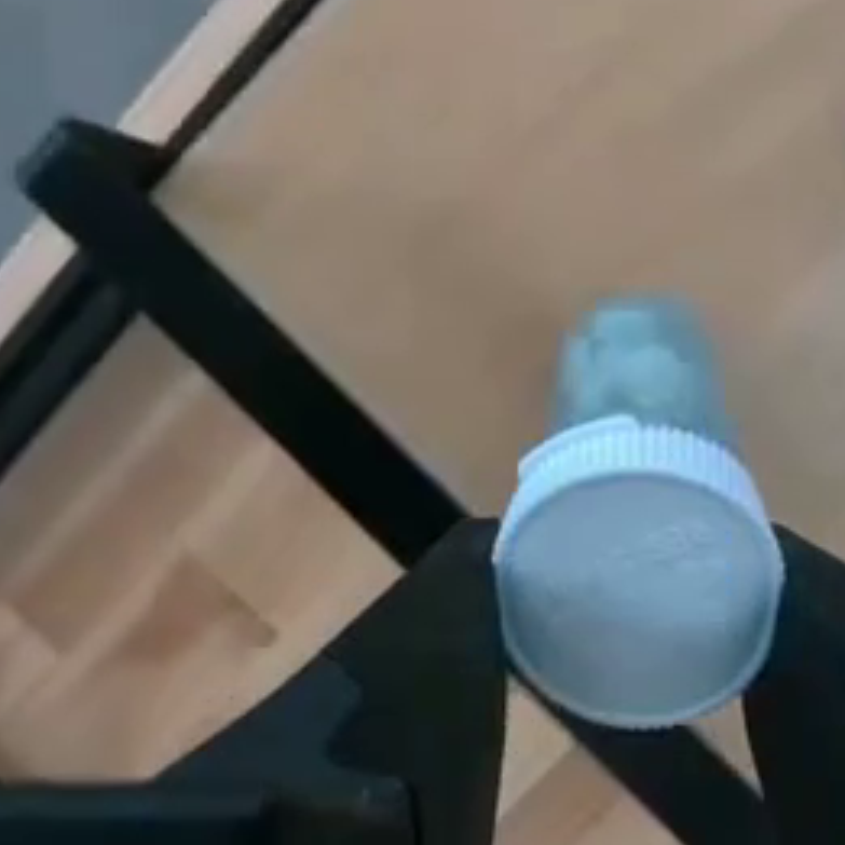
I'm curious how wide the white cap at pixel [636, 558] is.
~1.0 in
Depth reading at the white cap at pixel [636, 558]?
~3.5 in
